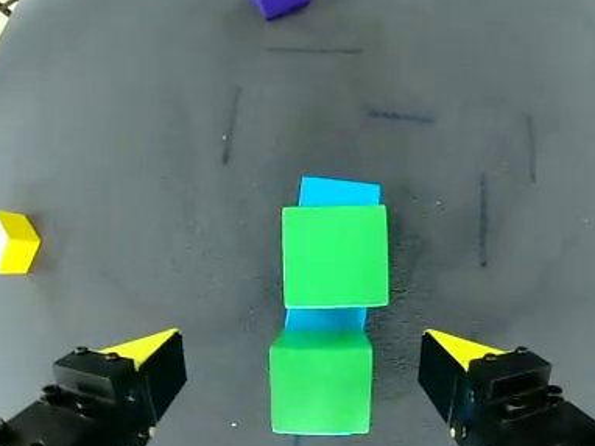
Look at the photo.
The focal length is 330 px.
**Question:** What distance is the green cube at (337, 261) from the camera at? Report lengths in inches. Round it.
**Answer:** It's about 4 inches away.

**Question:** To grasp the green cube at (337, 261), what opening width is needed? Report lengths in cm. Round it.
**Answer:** Approximately 3 centimetres.

